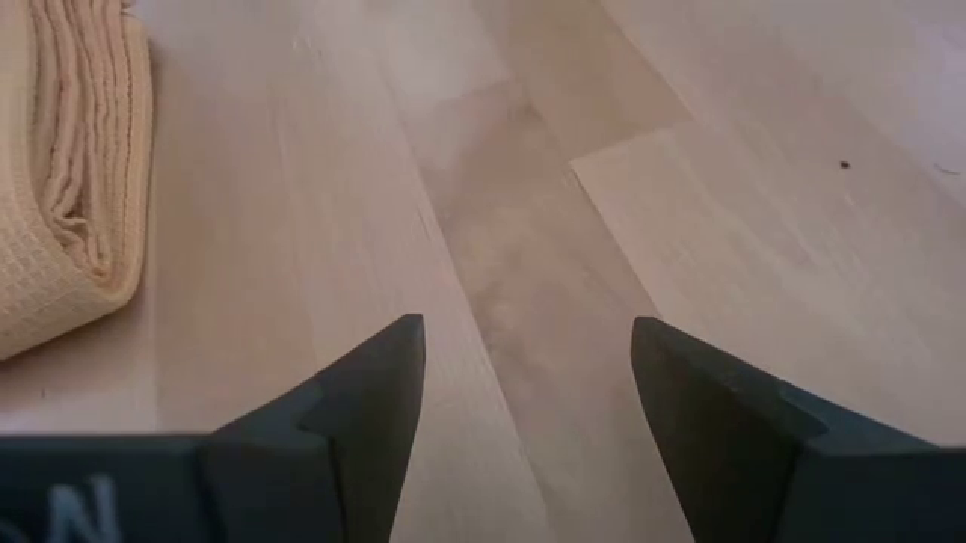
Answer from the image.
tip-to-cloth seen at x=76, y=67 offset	Left: 15.9 centimeters, up: 6.5 centimeters, forward: 9.2 centimeters.
